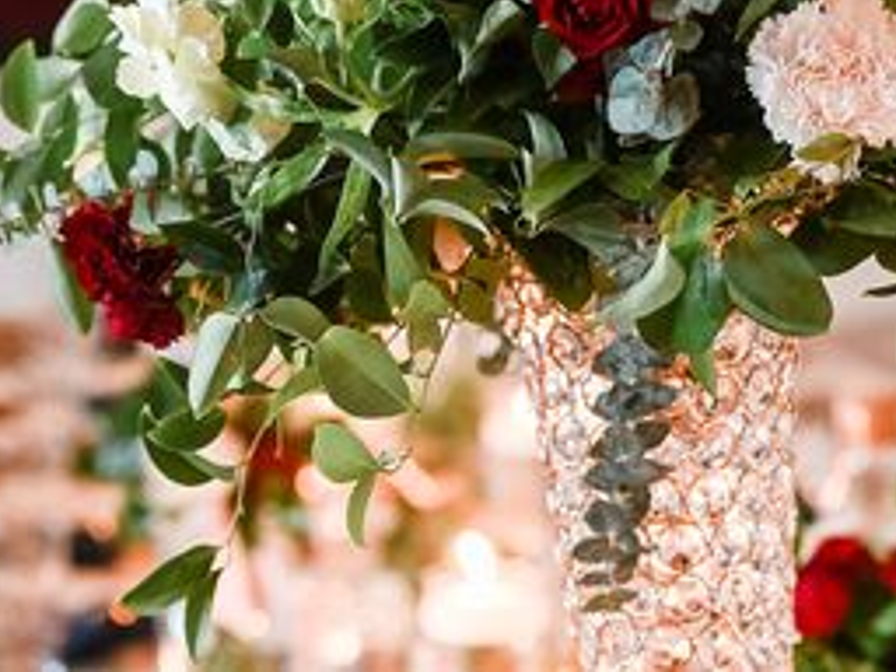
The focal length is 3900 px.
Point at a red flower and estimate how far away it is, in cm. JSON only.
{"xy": [124, 271], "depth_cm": 141.4}
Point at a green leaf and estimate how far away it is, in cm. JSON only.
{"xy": [341, 225], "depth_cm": 137.3}
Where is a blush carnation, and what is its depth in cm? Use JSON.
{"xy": [841, 75], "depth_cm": 131.2}
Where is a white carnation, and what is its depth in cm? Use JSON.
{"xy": [173, 57], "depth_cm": 138.5}
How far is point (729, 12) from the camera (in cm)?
135.4
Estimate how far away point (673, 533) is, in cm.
146.9
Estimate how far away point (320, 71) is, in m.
1.365
